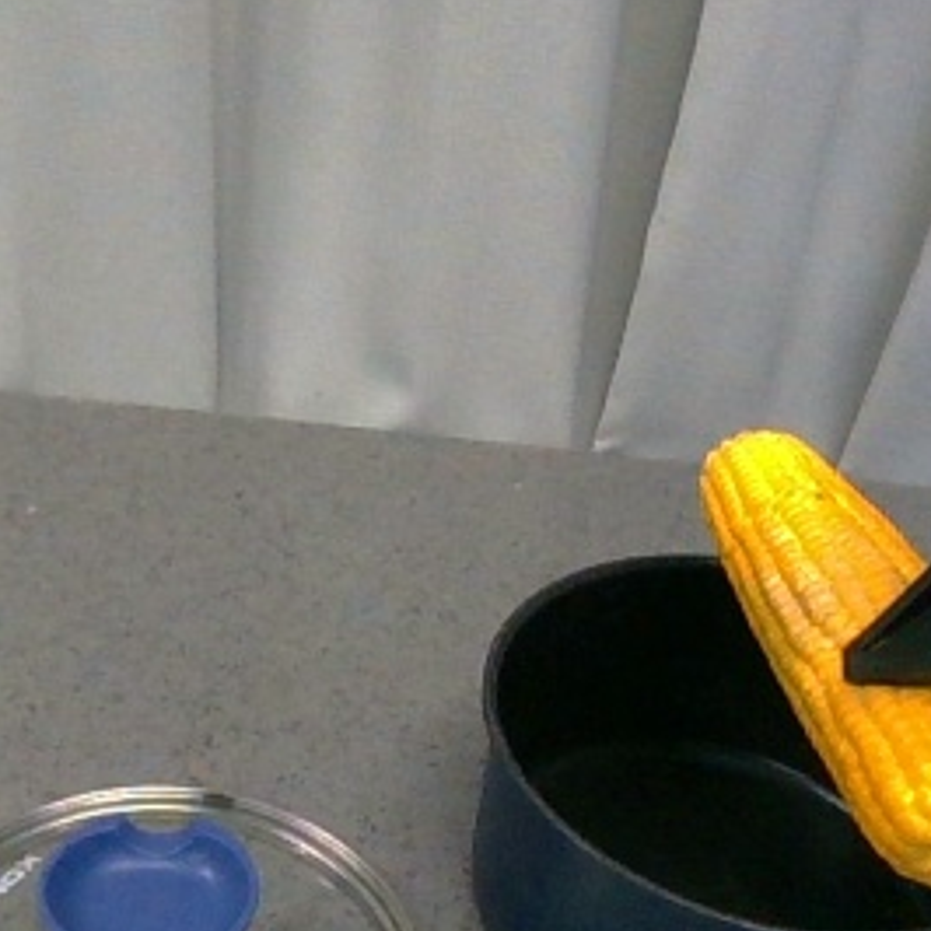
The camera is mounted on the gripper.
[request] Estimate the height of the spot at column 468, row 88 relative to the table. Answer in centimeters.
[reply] 18.1
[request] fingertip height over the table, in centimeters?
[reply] 28.0
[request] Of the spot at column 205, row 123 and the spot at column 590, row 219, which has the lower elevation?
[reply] spot at column 590, row 219
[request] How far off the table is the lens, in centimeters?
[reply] 35.1
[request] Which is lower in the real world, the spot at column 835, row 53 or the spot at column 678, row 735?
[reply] spot at column 678, row 735
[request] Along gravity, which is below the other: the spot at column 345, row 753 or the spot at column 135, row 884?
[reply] spot at column 345, row 753
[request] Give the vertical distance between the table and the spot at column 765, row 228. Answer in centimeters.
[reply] 13.0
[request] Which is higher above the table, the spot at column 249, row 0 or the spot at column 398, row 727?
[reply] spot at column 249, row 0
